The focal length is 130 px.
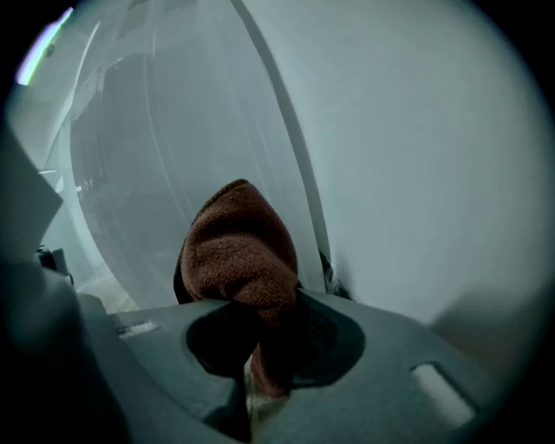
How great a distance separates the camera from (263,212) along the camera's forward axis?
92 millimetres

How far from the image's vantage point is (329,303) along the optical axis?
67mm

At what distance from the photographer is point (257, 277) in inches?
2.87

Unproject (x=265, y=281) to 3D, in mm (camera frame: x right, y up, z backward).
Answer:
(-8, -35, -73)

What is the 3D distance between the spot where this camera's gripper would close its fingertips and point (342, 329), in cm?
6.8

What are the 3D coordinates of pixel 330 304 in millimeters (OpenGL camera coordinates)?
(30, -48, -65)

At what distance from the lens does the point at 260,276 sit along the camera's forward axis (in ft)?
0.24

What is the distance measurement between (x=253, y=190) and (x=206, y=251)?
52 mm

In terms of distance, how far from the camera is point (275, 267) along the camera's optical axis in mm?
79

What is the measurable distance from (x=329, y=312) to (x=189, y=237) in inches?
3.83

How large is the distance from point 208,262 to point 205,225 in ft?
0.08

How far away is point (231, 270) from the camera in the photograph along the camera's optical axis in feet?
0.23

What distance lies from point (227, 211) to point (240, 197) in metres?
0.01

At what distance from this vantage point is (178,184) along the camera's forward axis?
115mm

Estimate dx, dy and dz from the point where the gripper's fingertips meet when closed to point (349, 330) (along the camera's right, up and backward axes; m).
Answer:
(0.040, 0.001, 0.059)

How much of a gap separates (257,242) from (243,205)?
0.03 m

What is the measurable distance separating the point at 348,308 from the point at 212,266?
8.1 cm

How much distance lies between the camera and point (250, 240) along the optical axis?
3.21 inches

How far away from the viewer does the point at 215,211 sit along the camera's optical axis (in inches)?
3.16

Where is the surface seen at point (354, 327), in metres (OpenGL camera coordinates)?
(0.035, -0.049, -0.046)
